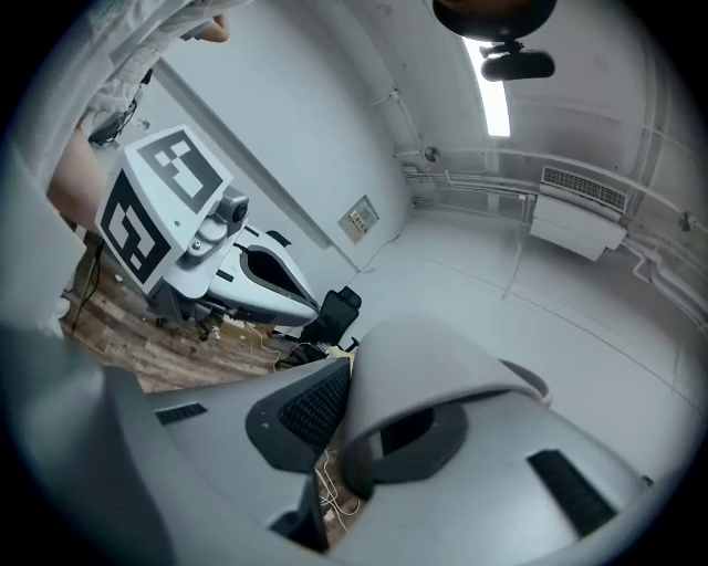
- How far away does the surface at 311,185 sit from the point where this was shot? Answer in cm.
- 160 cm
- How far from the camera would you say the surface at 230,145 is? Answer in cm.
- 106 cm
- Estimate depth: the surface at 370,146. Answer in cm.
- 175 cm
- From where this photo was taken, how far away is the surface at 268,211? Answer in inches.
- 60 in
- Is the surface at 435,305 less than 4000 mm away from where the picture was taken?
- Yes
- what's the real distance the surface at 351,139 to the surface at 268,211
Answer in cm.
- 125 cm
